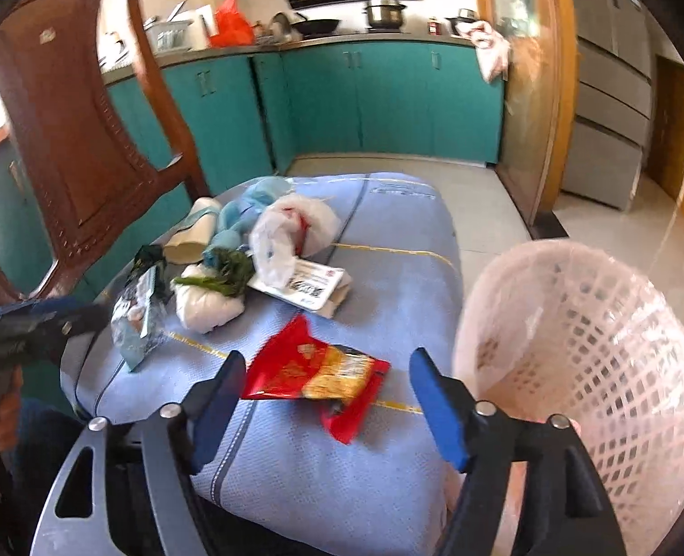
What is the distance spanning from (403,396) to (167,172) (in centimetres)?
43.9

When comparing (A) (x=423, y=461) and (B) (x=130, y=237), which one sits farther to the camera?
(B) (x=130, y=237)

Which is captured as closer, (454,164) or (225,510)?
(225,510)

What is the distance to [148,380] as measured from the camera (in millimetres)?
194

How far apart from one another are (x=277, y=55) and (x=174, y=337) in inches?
64.68

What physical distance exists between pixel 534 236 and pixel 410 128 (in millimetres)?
922

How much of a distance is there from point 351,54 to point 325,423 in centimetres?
166.0

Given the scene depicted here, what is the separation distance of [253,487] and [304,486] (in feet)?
0.109

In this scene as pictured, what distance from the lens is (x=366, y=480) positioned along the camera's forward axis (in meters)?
0.133

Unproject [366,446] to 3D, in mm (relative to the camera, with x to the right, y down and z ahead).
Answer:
(16, 103, 149)

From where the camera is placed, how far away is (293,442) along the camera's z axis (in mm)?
155

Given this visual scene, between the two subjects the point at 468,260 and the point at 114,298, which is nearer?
the point at 114,298

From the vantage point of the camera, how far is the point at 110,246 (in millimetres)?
266

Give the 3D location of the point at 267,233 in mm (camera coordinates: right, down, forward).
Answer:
(-62, -37, 224)

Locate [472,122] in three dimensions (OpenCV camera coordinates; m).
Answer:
(0.750, -0.885, 1.292)

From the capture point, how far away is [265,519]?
11.7 cm

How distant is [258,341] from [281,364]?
0.062 meters

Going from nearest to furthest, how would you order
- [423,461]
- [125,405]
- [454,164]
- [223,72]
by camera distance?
[423,461] → [125,405] → [223,72] → [454,164]

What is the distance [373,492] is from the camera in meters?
0.127

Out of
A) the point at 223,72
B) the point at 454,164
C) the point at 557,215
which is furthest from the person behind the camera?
the point at 454,164

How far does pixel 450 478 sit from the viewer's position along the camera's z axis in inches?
5.02

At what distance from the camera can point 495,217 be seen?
109.8 cm

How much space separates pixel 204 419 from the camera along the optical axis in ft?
0.224
